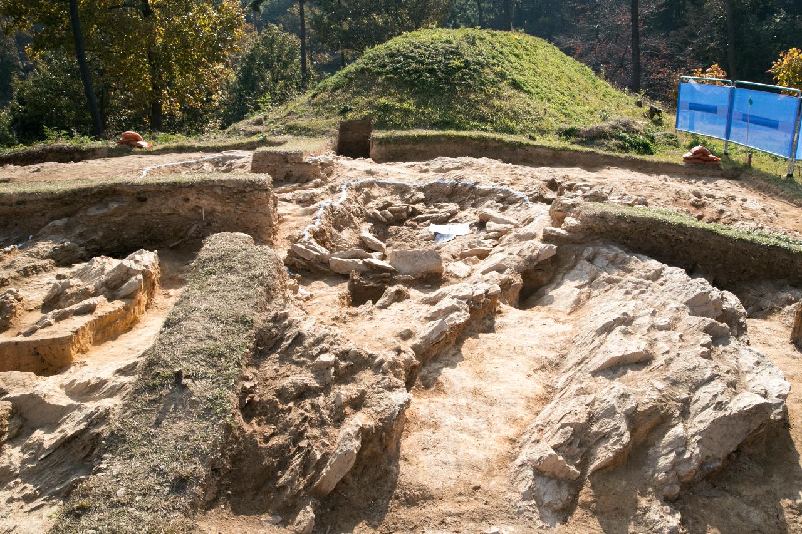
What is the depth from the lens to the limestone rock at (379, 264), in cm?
810.9
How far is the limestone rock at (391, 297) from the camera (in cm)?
728.5
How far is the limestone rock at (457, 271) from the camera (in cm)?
813.3
